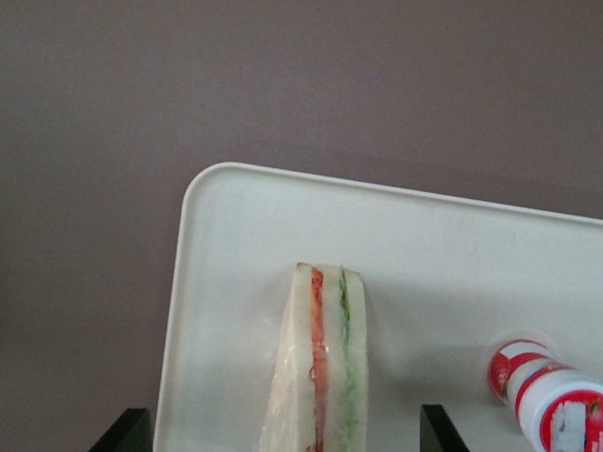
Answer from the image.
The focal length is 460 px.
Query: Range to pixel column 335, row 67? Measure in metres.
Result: 0.319 metres
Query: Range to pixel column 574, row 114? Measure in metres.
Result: 0.310 metres
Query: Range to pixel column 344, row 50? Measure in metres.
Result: 0.318 metres
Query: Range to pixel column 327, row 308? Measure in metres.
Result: 0.291 metres
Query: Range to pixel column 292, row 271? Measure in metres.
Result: 0.326 metres
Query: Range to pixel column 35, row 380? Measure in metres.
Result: 0.344 metres
